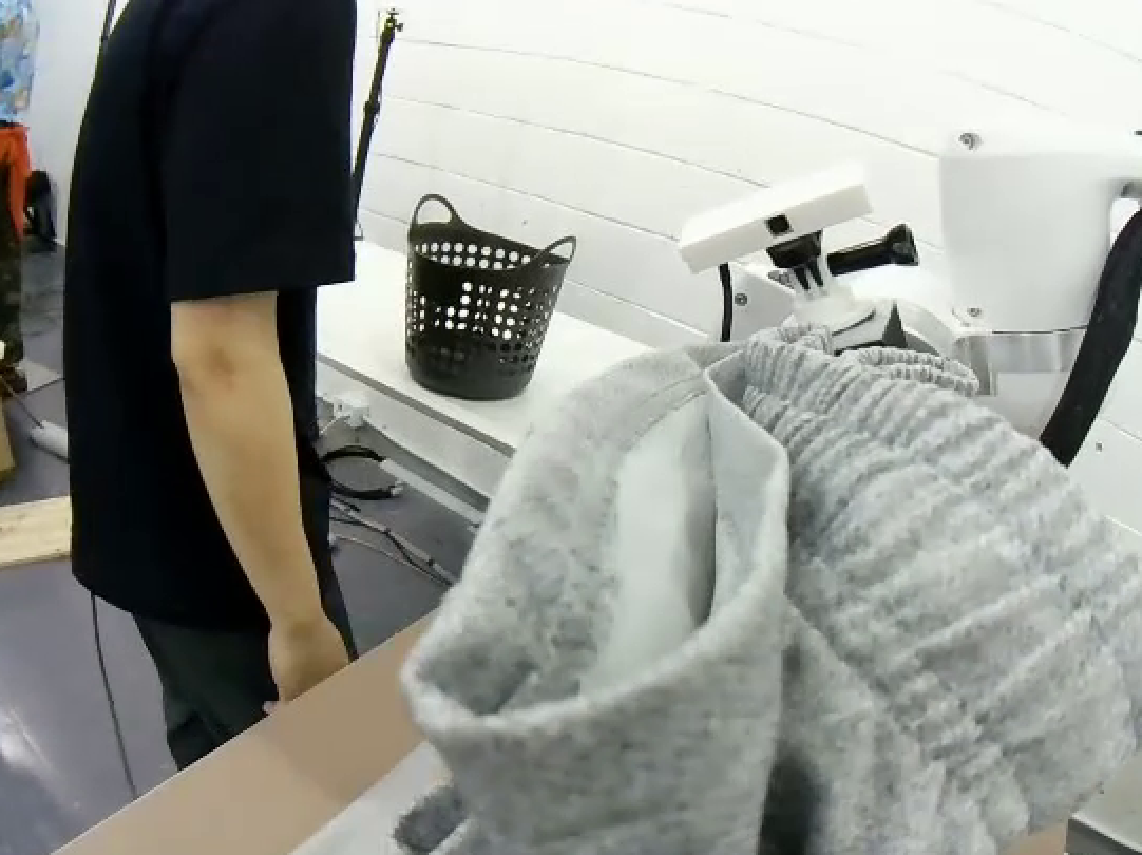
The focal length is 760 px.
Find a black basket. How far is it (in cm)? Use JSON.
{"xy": [484, 288], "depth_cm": 93.5}
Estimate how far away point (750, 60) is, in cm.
162.3
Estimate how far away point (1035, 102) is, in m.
1.378
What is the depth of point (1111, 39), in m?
1.238
